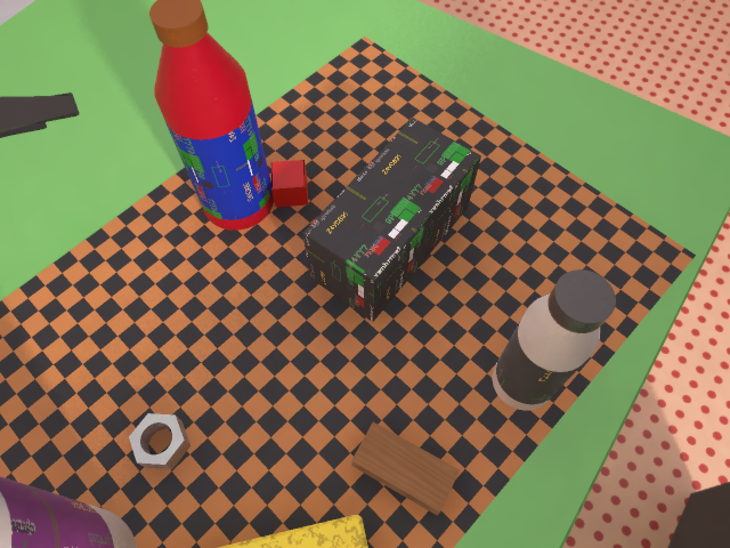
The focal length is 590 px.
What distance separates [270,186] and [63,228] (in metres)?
0.175

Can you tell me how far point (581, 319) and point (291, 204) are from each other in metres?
0.268

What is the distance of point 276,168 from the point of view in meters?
0.477

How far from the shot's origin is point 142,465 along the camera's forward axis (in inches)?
15.16

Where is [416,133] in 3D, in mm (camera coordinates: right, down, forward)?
(38, -104, 440)

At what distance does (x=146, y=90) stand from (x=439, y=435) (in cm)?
41.0

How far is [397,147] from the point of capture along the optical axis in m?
0.433

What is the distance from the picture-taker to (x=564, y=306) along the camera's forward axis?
0.979 ft

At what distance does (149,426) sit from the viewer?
0.391 metres

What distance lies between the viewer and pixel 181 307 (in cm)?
44.9

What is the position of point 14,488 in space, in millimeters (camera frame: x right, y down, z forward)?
(-156, 95, 261)

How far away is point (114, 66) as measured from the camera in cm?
57.0

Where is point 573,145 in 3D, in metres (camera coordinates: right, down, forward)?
(0.181, -0.112, 0.521)

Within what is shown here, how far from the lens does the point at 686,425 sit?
1184 mm

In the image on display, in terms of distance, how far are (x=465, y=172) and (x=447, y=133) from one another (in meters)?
0.118

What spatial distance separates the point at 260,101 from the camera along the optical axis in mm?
548

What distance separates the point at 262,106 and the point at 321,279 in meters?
0.196
